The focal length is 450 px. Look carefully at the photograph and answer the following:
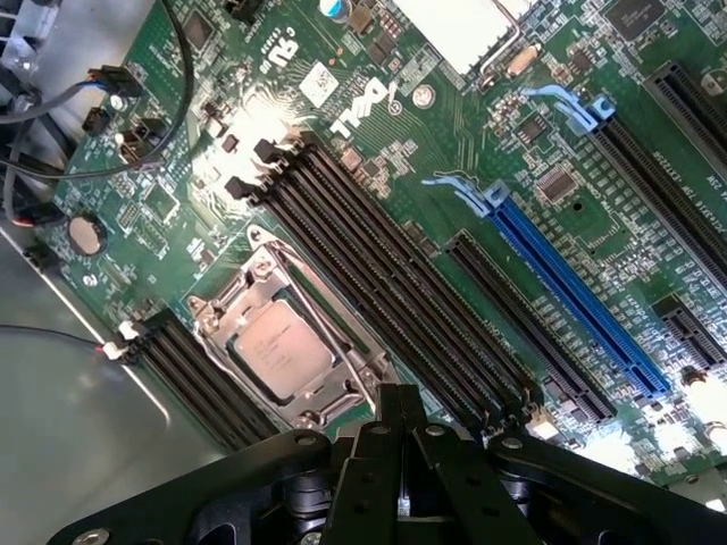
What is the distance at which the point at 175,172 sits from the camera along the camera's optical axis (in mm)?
208

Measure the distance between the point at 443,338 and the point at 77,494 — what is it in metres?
0.180

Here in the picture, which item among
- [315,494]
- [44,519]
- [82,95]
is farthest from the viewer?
[82,95]

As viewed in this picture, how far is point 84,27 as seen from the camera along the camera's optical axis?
0.217 m

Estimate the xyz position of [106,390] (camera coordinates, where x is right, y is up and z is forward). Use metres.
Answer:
(-0.138, -0.061, 0.239)

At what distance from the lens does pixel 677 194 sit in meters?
0.136

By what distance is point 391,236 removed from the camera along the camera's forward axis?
17.9 cm

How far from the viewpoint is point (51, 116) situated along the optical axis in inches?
9.53

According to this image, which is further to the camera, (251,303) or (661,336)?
(251,303)

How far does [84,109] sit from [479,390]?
24.0 cm

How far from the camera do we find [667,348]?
6.37 inches

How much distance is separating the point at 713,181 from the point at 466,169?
0.256 ft

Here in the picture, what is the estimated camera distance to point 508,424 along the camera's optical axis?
176 mm

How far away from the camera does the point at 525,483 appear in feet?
0.319

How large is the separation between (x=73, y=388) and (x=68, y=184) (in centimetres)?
10.7

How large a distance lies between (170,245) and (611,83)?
199 millimetres

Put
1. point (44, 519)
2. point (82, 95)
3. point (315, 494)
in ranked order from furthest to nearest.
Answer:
point (82, 95) → point (44, 519) → point (315, 494)

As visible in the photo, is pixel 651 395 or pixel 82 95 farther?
pixel 82 95

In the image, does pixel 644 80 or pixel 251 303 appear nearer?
pixel 644 80

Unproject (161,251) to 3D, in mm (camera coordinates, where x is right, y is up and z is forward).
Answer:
(-102, 13, 226)

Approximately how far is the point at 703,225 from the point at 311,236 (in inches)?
5.50

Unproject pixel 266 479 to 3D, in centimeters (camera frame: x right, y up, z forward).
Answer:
(-2.0, -4.2, 9.2)

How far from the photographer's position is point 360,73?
16.6cm
